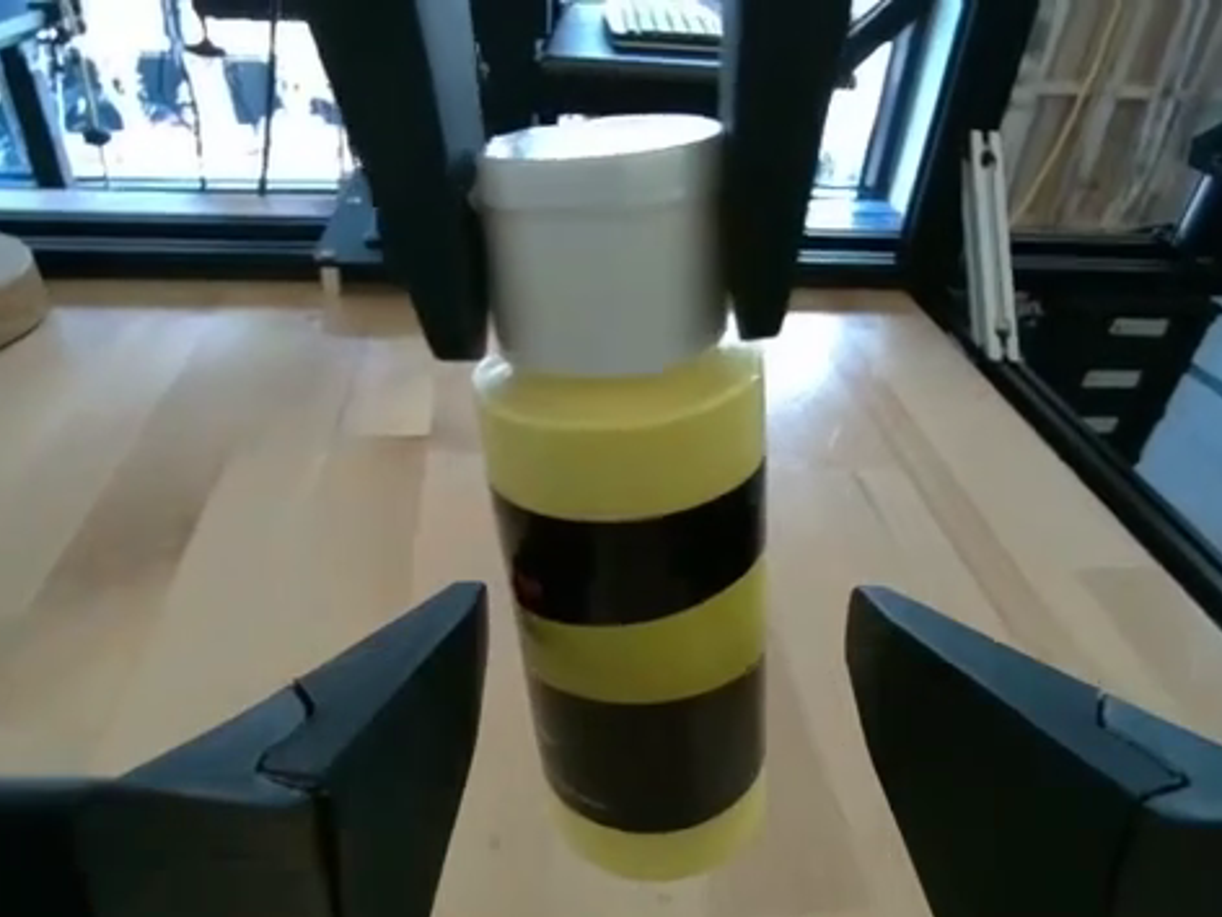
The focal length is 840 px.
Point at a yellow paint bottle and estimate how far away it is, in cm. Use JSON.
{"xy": [617, 387], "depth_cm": 8.1}
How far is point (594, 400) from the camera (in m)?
0.080
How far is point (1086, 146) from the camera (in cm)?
313.6
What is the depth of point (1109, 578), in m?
0.363
